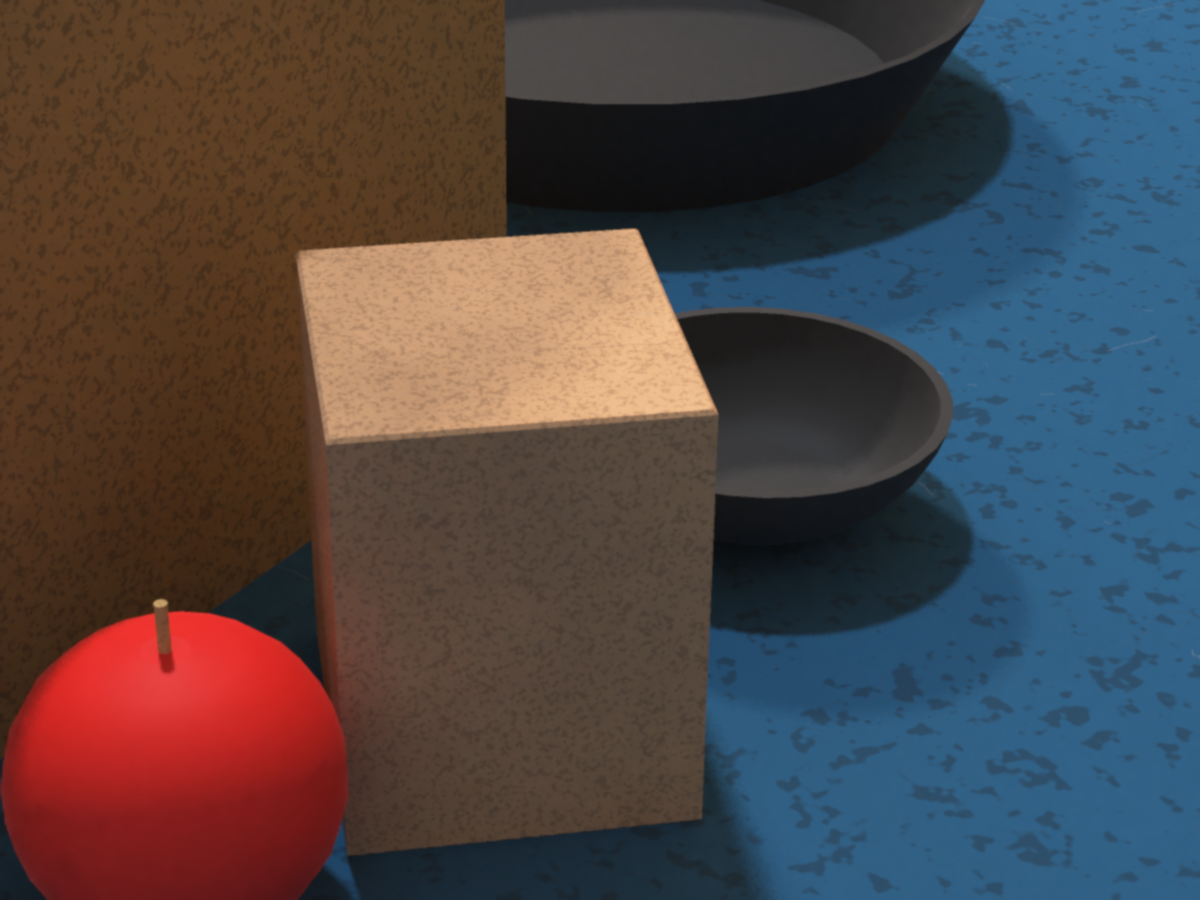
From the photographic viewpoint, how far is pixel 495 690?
1.563ft

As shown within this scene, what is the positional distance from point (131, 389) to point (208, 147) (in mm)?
53

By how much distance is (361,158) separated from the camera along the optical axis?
1.849 feet

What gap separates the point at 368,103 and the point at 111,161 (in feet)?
0.27

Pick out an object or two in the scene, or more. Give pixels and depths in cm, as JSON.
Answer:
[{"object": "bowl", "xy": [811, 420], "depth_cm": 62.9}]

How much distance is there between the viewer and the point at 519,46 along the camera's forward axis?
856 mm

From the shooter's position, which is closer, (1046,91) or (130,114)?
(130,114)

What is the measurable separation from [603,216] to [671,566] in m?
0.29

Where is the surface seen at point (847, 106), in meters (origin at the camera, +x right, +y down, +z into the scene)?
(0.073, -0.102, 0.738)

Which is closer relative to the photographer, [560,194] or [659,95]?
[560,194]

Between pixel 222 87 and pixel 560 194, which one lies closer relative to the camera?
pixel 222 87

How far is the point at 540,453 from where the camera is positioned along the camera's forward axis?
0.45 m

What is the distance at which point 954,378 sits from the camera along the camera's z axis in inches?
26.13

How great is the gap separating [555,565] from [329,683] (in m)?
0.07

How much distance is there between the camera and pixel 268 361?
556 millimetres

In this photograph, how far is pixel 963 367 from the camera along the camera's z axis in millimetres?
669

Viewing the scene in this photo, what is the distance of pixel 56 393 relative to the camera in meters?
0.50

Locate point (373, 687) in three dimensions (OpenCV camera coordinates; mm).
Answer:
(-43, 45, 471)
